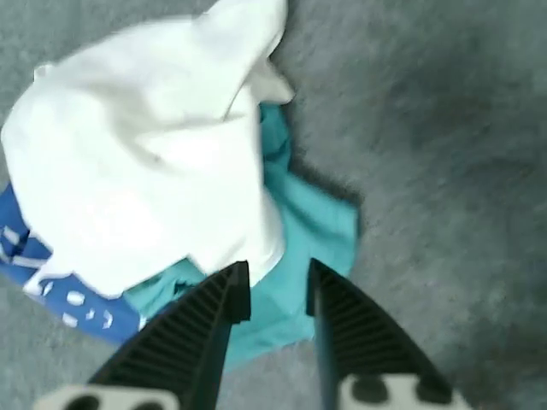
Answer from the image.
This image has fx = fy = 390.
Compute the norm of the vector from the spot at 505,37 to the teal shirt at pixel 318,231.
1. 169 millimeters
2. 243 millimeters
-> 1.
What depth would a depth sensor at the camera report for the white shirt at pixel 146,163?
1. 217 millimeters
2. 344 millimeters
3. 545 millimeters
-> 1.
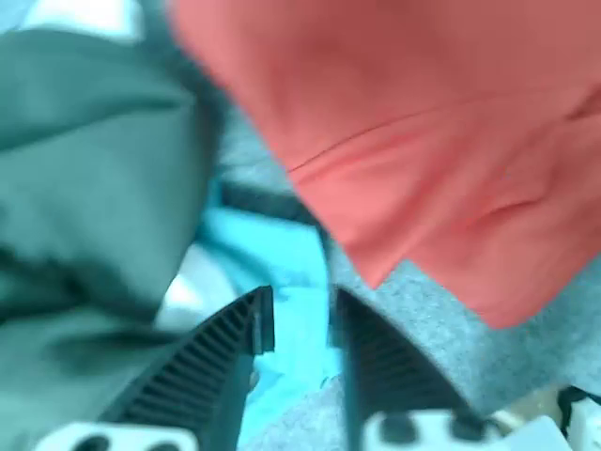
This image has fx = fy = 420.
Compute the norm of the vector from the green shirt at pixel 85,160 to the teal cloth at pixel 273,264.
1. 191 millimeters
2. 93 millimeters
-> 2.
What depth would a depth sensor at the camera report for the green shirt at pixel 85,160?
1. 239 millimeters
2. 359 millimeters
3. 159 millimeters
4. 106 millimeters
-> 3.
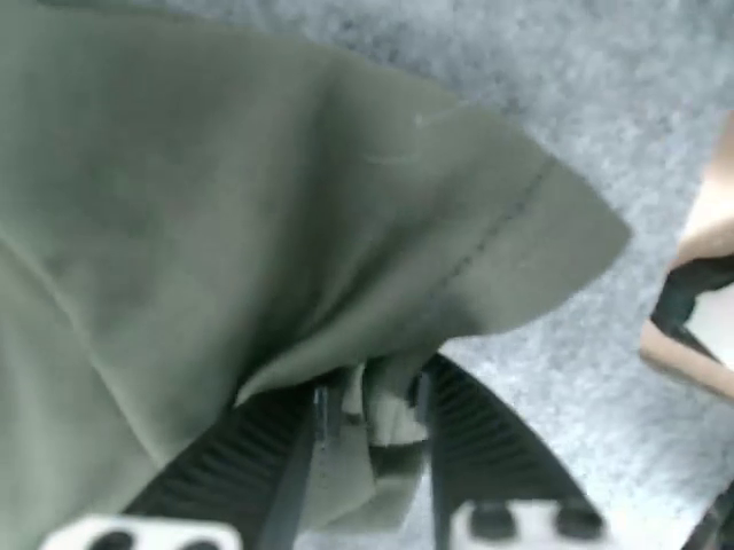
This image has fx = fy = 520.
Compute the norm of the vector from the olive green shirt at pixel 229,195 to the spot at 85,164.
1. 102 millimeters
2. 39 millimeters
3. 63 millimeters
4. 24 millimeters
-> 4.
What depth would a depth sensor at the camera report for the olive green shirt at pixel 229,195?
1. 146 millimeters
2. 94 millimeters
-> 2.
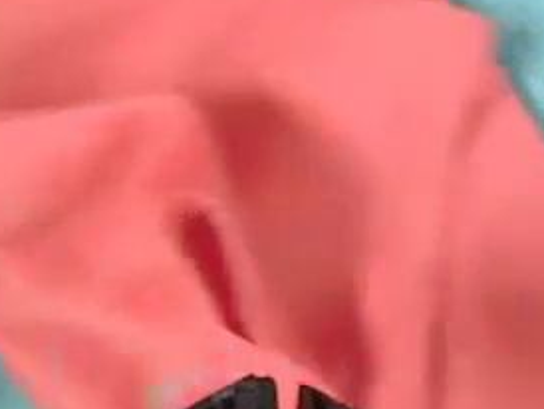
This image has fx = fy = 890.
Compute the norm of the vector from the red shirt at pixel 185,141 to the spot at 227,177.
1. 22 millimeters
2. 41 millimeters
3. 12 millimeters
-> 3.
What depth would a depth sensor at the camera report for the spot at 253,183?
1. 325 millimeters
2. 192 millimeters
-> 2.
